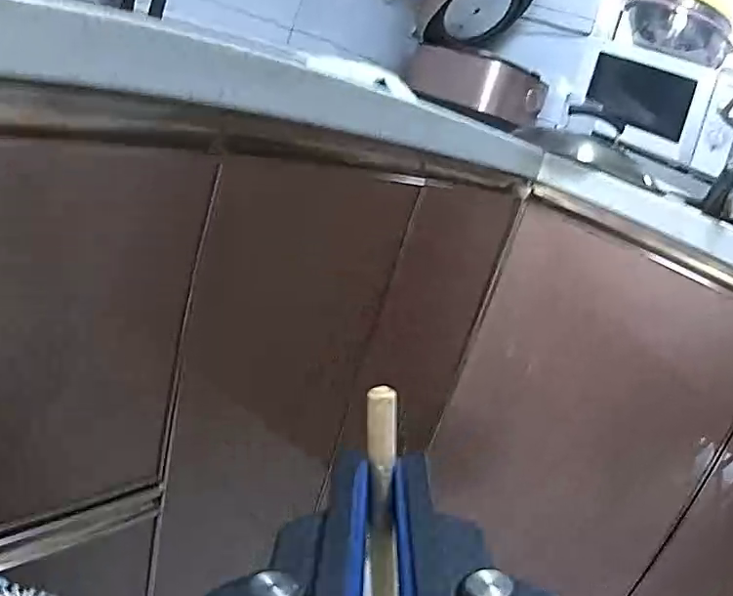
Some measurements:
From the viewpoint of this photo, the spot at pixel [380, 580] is 115 millimetres away.
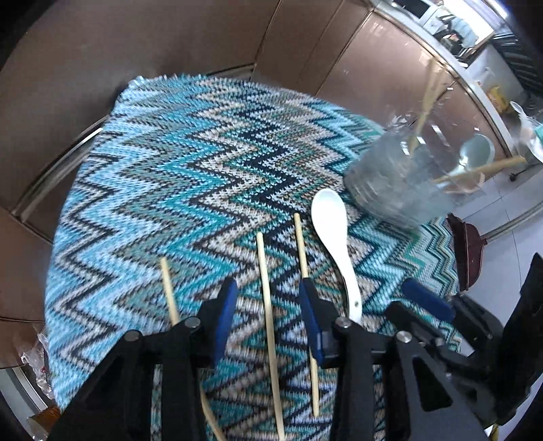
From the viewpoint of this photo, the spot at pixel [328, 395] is 139 millimetres away.
